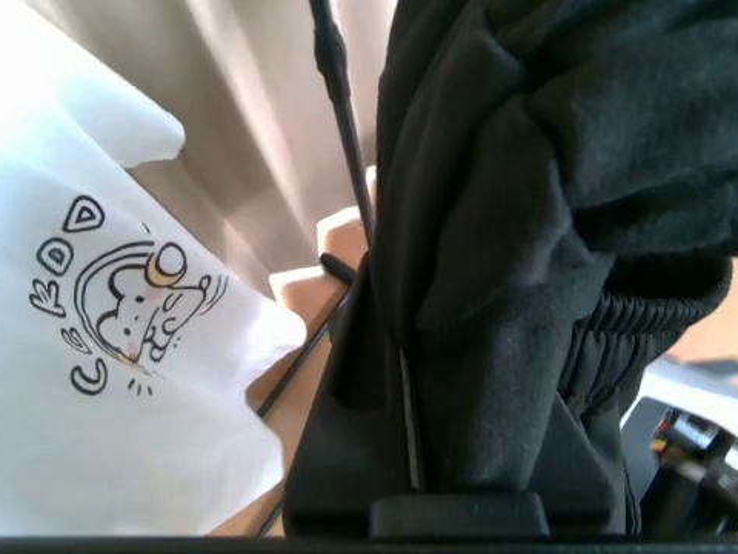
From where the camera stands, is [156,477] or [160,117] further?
[160,117]

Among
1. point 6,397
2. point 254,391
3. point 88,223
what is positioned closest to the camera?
point 6,397

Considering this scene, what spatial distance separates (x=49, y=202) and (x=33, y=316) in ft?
0.286

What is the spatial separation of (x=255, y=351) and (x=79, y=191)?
1.470 ft

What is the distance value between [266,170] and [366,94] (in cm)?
36.3

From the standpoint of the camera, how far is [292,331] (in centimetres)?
87.0

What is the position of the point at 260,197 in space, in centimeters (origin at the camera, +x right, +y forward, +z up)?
(-21.4, 101.1, 15.8)

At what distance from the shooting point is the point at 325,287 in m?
1.362

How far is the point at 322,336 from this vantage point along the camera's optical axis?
4.226ft

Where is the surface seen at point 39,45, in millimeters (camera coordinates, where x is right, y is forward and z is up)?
(-305, 473, 214)

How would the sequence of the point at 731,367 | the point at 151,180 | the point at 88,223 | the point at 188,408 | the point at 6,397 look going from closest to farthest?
the point at 6,397
the point at 88,223
the point at 188,408
the point at 151,180
the point at 731,367

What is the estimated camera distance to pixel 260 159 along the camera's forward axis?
896 mm

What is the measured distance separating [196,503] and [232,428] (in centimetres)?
15.1

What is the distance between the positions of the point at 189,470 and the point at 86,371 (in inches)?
7.00

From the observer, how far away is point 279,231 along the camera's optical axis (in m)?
1.153

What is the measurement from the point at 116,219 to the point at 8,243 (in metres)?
0.093

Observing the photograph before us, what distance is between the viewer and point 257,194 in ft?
3.269

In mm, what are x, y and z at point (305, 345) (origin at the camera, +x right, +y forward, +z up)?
(-163, 1309, -175)

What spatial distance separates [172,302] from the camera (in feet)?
1.895

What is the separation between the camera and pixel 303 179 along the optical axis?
3.870ft

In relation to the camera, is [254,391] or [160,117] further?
[254,391]

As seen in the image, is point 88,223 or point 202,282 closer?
point 88,223

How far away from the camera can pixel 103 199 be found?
1.421ft
